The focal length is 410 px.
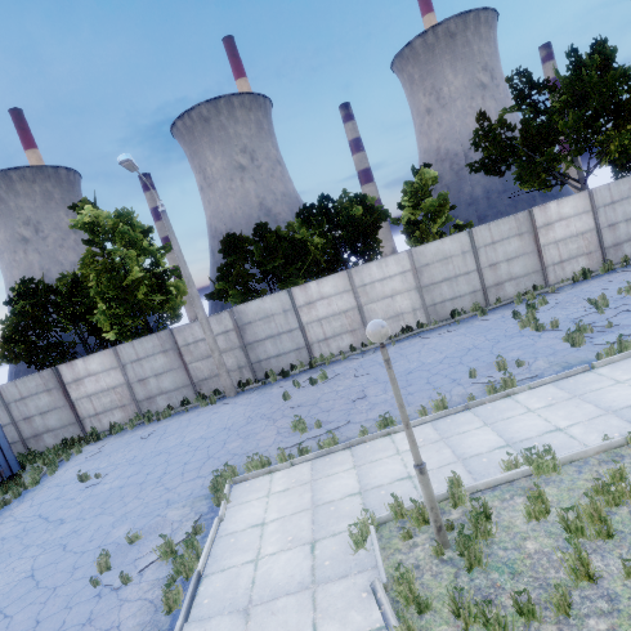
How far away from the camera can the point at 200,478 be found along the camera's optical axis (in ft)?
36.0

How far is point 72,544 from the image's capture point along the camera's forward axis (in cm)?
966

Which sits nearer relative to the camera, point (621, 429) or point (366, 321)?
point (621, 429)

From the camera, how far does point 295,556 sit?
669cm

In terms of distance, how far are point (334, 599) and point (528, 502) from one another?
3.23 meters

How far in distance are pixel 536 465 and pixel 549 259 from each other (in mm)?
15494

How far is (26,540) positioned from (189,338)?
392 inches

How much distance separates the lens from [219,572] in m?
6.93

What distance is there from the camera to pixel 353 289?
1925 centimetres

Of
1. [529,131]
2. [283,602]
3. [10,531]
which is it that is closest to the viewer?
[283,602]

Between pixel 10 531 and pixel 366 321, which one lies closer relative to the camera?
pixel 10 531

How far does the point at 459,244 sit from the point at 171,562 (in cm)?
1678

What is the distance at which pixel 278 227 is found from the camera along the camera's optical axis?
74.1 feet

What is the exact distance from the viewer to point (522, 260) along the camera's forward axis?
19.2m

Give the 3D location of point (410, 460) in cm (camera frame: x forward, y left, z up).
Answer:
(846, -197, -302)

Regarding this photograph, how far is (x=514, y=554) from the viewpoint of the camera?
17.6 feet

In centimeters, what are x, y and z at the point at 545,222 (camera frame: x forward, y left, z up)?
(1910, -1062, 428)

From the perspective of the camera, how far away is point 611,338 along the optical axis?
1115 cm

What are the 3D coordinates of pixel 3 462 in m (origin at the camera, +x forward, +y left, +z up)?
(16.53, 12.60, -5.98)

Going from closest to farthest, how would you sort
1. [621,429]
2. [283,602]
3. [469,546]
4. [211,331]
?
[469,546] → [283,602] → [621,429] → [211,331]

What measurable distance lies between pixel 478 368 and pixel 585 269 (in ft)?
33.6

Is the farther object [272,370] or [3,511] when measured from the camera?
[272,370]

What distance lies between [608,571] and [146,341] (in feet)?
61.3
